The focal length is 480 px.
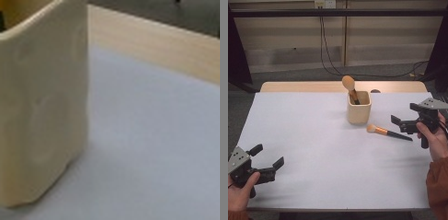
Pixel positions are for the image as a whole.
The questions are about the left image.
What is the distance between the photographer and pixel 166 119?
32.4cm

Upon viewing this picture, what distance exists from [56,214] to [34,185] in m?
0.021

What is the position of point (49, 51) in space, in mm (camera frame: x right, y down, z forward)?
(-28, -27, 219)

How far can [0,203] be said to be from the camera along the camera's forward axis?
25.2 cm

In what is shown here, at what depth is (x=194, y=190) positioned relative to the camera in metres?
0.273

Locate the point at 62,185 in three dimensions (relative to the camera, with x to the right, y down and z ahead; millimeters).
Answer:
(-28, 44, 275)

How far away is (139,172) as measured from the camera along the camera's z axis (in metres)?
0.284

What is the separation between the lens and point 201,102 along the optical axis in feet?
1.117

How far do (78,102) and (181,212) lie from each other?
0.081m

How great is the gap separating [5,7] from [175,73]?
15.0 centimetres

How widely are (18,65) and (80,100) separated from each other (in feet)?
0.210

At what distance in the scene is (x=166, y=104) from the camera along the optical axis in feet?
1.110

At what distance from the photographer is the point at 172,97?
1.131 feet

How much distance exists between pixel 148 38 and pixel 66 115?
22.2 cm

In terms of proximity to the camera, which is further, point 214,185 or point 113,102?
point 113,102

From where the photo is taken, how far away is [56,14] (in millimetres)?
216

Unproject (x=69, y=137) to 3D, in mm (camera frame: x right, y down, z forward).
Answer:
(-23, 15, 264)

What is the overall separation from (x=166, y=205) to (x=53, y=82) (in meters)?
0.094

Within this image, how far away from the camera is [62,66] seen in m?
0.234
